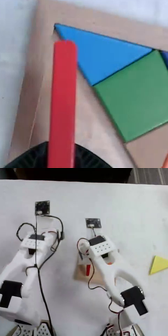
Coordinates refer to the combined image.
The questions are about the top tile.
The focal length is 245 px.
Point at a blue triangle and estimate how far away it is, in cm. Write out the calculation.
Location: (102, 51)
Edges: (91, 84), (103, 36)
Span in pixels = √((103 - 91)² + (84 - 36)²) = 49 px
Actual span ≈ 2.4 cm
Depth = focal length · actual span / span in pixels = 245 · 2.4 / 49 = 12.0 cm
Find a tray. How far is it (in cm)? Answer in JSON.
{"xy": [27, 111], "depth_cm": 13.7}
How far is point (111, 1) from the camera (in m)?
0.12
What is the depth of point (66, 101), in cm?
9.9
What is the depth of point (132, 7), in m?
0.12
